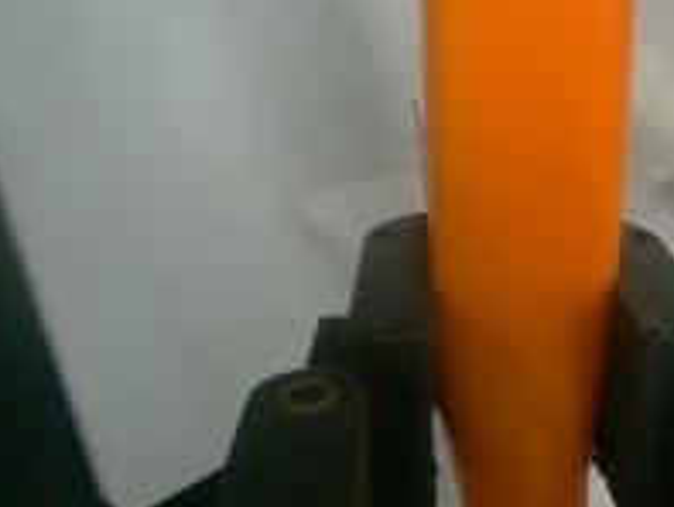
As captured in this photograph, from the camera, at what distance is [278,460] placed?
64mm

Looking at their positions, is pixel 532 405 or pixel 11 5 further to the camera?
pixel 11 5

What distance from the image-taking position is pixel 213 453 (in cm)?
21.6

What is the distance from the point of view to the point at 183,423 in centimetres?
21.9

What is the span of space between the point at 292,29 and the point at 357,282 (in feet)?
0.54

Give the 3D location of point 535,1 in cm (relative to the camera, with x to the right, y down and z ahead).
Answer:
(2.0, -2.5, 7.3)

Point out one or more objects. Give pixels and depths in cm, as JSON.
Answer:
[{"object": "orange handle", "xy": [532, 169], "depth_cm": 7.8}]

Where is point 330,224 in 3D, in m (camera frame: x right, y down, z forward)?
(-0.001, -0.009, 0.221)

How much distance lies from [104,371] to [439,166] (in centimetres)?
17.1

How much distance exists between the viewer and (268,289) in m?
0.22

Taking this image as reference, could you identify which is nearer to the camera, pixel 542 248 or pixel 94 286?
pixel 542 248

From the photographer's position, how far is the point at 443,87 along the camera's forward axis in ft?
0.26

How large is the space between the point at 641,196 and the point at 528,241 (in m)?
0.14

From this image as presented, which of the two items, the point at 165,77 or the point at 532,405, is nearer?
the point at 532,405

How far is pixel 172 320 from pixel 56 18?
10.9 centimetres

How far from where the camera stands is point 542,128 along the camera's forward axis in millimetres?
76

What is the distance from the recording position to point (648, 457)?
74mm

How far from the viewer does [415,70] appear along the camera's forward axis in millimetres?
225
